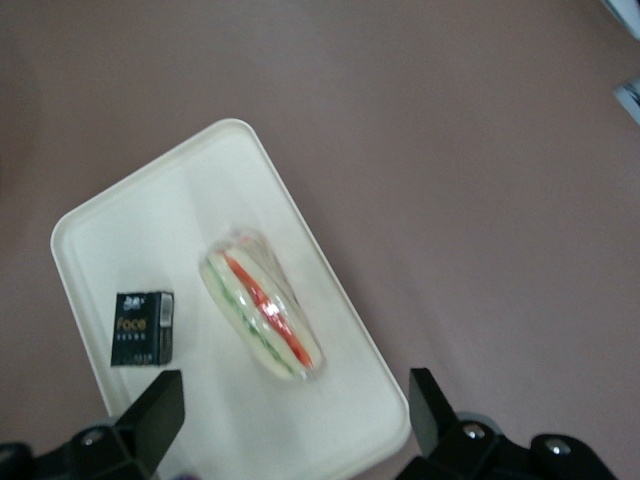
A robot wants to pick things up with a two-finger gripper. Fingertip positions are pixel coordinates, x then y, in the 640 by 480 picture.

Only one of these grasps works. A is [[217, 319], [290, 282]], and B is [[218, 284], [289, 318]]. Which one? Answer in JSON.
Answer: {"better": "A", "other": "finger_hits_object"}

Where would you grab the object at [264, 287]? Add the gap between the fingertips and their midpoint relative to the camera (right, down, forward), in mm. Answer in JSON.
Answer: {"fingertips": [[227, 336], [298, 292]], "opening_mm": 71, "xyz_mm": [-52, 63, 326]}

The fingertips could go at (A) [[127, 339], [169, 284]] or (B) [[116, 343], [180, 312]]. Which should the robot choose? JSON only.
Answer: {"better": "B", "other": "finger_hits_object"}

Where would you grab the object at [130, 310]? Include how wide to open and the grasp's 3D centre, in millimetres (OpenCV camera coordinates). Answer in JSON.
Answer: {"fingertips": [[142, 287], [158, 371]], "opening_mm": 90, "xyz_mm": [-182, 92, 401]}

